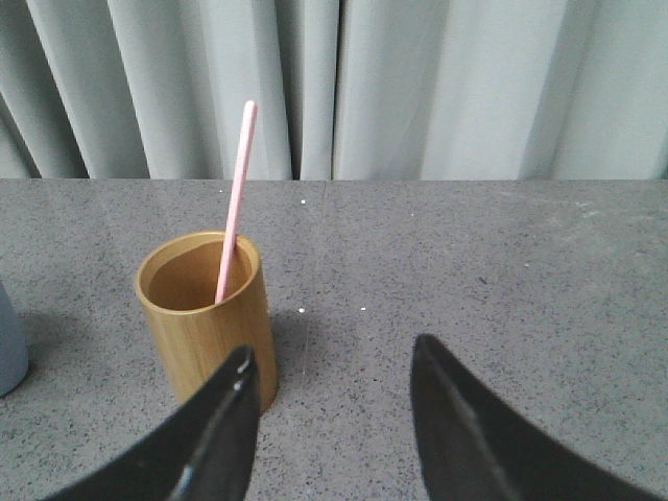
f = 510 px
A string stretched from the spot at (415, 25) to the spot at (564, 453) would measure fifty-seven centimetres.
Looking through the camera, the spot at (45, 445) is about thirty-eight centimetres away.
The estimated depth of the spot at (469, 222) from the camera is fifty-nine centimetres.
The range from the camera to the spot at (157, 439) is eight centimetres.
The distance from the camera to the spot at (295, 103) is sixty-three centimetres.
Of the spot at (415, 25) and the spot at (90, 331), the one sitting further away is the spot at (415, 25).
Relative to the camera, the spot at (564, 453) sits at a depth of seven centimetres.
